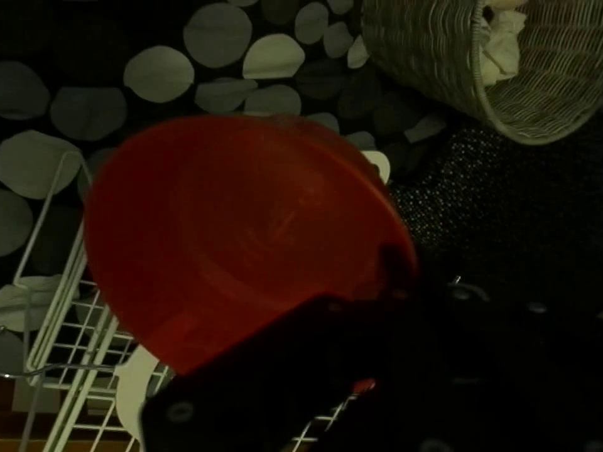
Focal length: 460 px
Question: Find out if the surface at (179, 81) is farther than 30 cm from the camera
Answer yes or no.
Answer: Yes

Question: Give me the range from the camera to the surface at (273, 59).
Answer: About 63.1 cm

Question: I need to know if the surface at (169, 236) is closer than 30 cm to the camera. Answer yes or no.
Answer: Yes

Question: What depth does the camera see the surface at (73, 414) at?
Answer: About 35.3 cm

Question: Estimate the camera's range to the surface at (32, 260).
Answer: About 63.3 cm

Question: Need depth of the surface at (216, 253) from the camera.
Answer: About 21.8 cm

